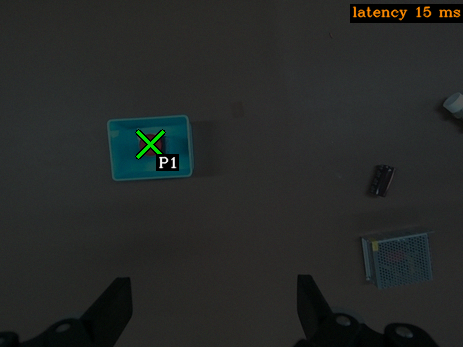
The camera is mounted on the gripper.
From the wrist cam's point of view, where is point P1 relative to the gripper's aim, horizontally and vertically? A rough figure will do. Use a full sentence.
For a straight-on approach to point P1, shift the end effector 134 millimeters to the left and 90 millimeters up.
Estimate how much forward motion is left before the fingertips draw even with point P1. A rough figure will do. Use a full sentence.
In the gripper's forward direction, the gap from the tips to point P1 measures 327 millimeters.
